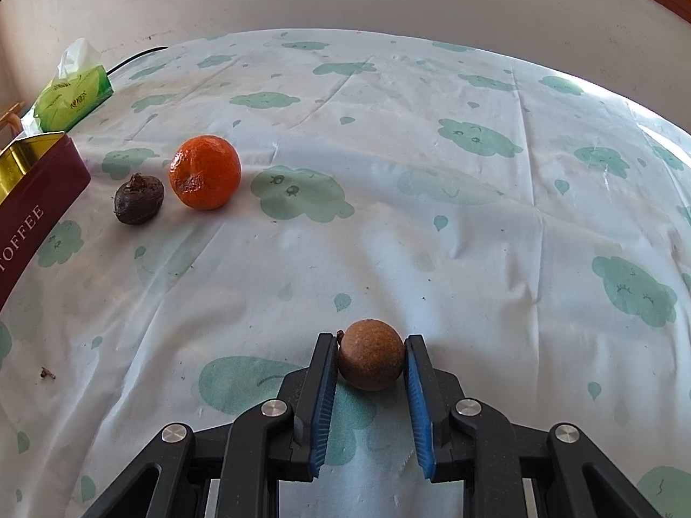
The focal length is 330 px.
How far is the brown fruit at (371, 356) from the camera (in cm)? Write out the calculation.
True size: about 2.6 cm
Opposite edges: (371, 318), (371, 391)
Size in pixels = 391 - 318 = 73 px
Depth = focal length * true size / size in pixels = 330 * 2.6 / 73 = 11.8 cm
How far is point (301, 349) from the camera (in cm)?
12.9
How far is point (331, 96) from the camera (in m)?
0.266
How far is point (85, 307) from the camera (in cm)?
13.5
